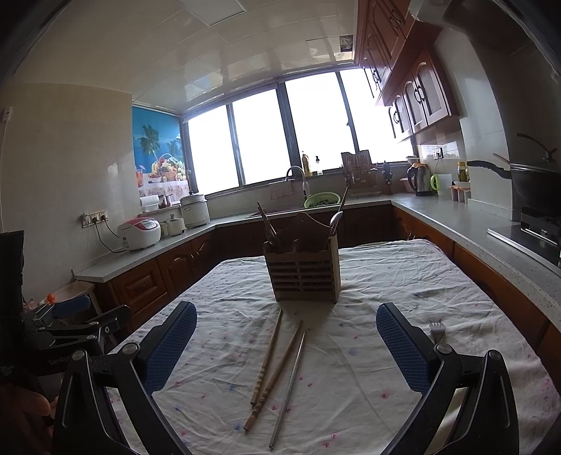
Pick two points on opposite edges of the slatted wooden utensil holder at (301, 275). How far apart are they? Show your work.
Real span ≈ 19.2 cm
Edges: (298, 213), (305, 300)
Span in pixels = √((305 − 298)² + (300 − 213)²) = 87 px
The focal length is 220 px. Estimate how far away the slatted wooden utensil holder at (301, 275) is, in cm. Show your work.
Depth = focal length × real span / span in pixels = 220 × 19.2 / 87 = 48.6 cm
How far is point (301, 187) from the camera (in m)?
2.053
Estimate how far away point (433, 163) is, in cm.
150.7
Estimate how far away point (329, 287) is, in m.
0.427
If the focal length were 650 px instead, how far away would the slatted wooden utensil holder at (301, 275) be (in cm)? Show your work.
Depth = focal length × real span / span in pixels = 650 × 19.2 / 87 = 143.4 cm
